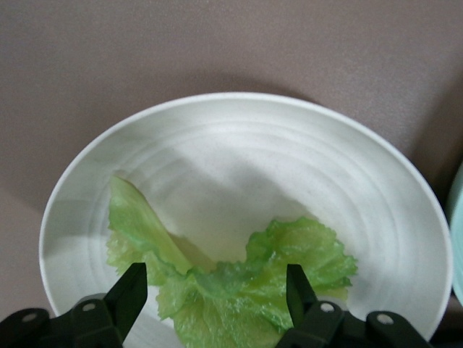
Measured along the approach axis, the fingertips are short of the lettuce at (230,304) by 0.9 centimeters.
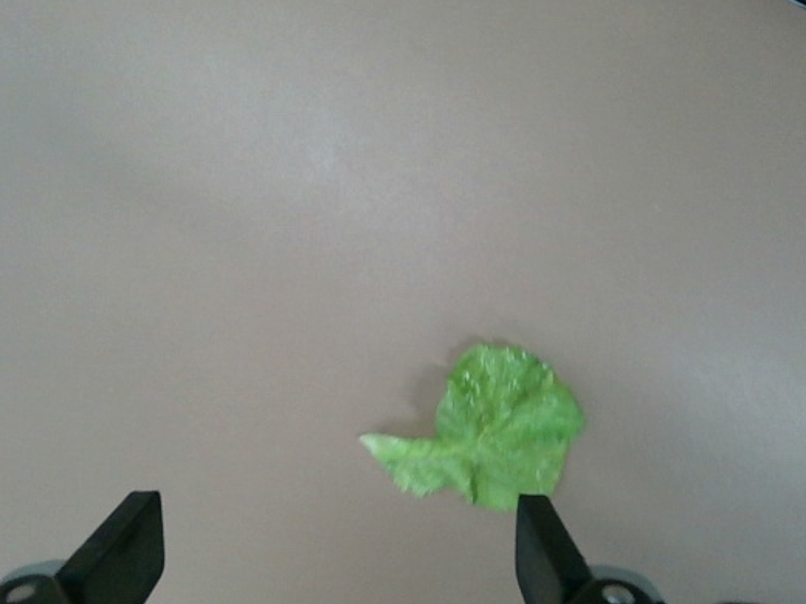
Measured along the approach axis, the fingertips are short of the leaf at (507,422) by 29.6 centimeters.
